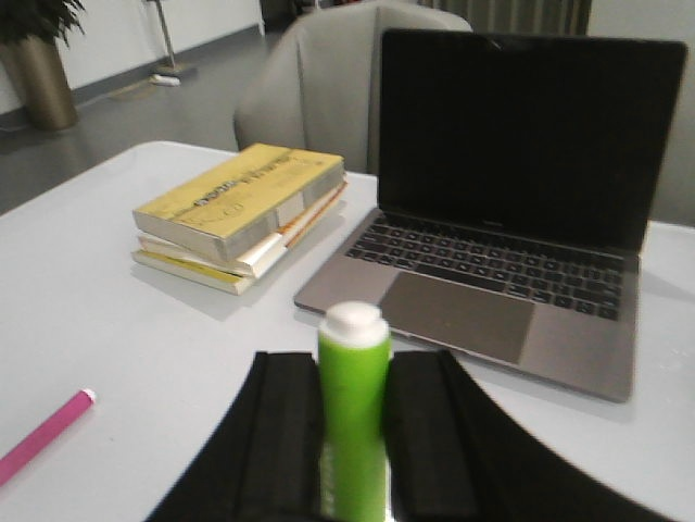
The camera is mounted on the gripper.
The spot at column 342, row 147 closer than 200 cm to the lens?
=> Yes
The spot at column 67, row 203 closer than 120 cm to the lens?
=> Yes
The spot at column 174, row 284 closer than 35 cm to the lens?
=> No
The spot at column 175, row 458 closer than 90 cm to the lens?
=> Yes
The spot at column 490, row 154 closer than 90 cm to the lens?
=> Yes
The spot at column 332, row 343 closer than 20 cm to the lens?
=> Yes
